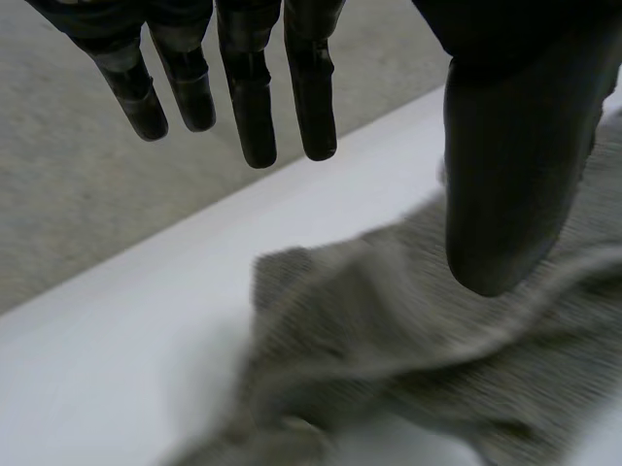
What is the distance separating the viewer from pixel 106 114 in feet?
1.846

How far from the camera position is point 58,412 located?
29.1 cm

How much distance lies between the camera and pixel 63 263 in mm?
573

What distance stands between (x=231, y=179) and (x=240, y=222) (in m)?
0.173

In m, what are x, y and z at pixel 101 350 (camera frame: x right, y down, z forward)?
(-0.192, 0.105, 0.345)

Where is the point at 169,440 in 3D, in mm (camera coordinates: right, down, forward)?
(-94, 135, 251)

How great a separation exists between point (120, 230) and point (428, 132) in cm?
54.2

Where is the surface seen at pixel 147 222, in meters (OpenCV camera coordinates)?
(-0.269, -0.022, 0.622)

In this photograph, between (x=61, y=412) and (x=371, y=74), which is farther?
(x=371, y=74)

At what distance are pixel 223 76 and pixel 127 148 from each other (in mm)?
196

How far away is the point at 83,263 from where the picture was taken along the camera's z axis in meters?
0.585

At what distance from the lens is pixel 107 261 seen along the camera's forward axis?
1.915ft

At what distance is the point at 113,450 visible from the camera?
0.823ft

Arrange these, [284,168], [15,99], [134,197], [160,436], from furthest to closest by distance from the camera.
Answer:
1. [284,168]
2. [134,197]
3. [15,99]
4. [160,436]

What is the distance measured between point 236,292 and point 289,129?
0.427 meters

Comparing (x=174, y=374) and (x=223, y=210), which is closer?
(x=174, y=374)

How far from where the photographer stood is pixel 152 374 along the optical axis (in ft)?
1.007

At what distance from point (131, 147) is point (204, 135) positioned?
0.117 m

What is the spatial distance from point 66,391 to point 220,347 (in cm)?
12.8

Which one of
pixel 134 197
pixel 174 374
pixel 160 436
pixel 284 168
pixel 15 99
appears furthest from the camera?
pixel 284 168

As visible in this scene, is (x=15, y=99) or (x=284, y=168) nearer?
(x=15, y=99)

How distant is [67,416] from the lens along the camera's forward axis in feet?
0.935

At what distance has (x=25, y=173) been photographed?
527mm
